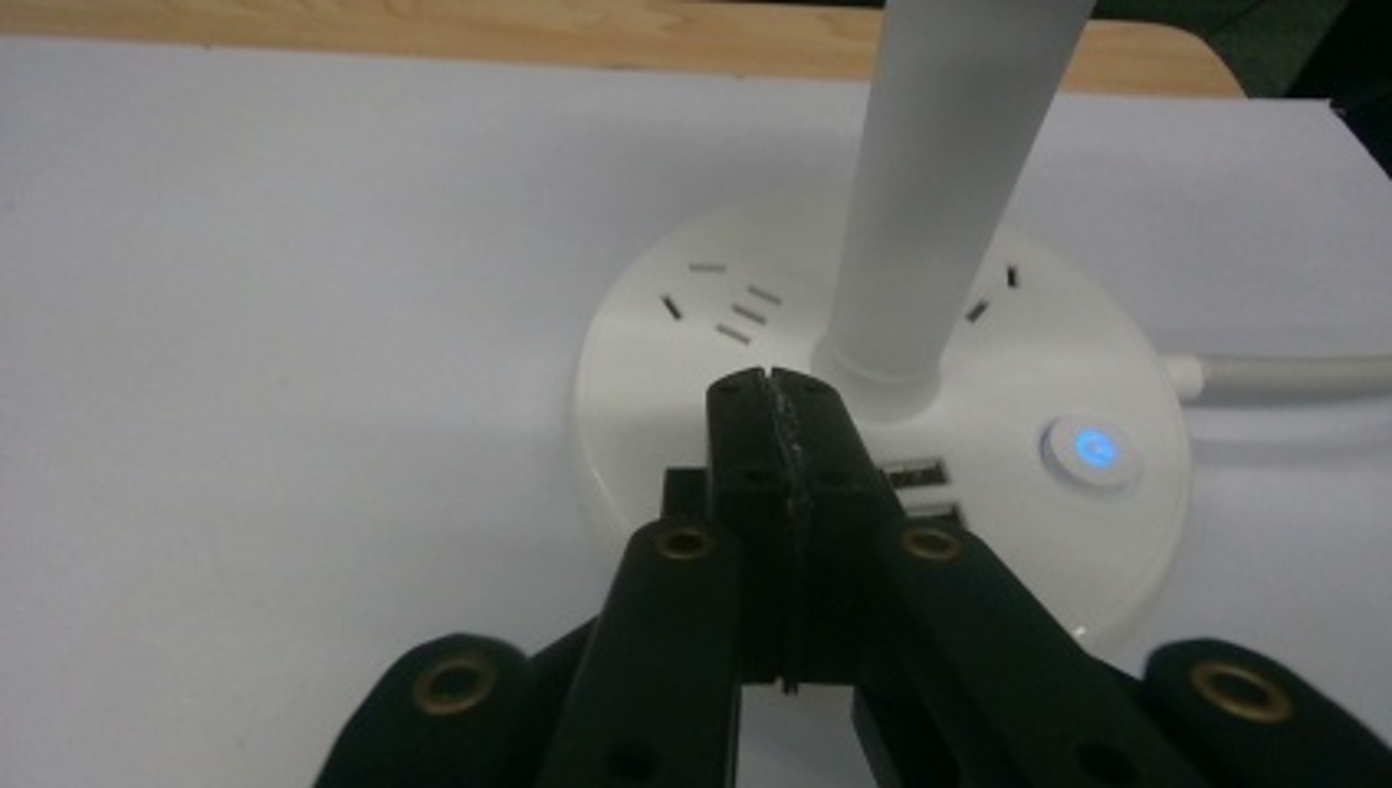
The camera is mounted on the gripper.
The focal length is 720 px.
Question: Would a ruler show the round button at (1088, 451) as wider than 39 millimetres?
Answer: No.

Question: How far from the camera would you say the round button at (1088, 451) is? Roughly is fine. Reply in plain English.
Answer: The estimated depth of the round button at (1088, 451) from the camera is 127 millimetres.

